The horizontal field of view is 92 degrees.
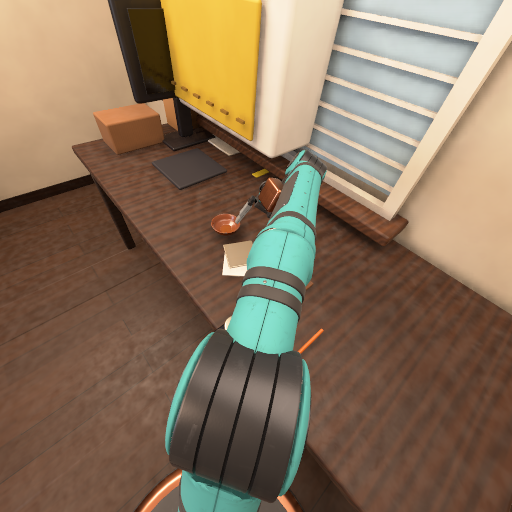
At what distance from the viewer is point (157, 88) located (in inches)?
44.40

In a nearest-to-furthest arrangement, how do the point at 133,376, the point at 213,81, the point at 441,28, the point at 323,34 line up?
the point at 441,28 → the point at 323,34 → the point at 213,81 → the point at 133,376

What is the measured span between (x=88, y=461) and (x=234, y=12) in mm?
1784

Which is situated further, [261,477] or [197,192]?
[197,192]

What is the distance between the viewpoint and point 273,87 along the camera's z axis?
0.79 m

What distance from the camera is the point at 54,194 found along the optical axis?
215.1cm

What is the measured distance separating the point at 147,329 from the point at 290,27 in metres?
1.51

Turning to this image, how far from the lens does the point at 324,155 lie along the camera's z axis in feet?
3.37

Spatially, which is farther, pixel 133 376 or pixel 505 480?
pixel 133 376

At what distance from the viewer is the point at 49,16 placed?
5.070 ft

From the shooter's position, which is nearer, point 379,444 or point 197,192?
point 379,444

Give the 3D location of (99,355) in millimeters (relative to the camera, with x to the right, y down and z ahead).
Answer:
(-857, 545, 1343)

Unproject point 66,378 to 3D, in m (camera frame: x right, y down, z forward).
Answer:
(-0.974, 0.630, 1.260)

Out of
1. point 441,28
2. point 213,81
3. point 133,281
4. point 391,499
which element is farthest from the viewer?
point 133,281

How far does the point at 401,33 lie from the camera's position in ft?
2.22

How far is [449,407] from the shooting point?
61.6cm

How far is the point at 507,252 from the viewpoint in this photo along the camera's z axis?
76.1cm

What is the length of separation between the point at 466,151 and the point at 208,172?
3.183 feet

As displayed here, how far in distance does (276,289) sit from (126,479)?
52.04 inches

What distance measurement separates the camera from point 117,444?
1.11m

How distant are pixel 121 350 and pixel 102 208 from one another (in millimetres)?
1313

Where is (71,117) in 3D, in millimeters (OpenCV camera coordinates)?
(-1442, -1083, 1917)

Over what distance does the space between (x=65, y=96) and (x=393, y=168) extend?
2.30 metres
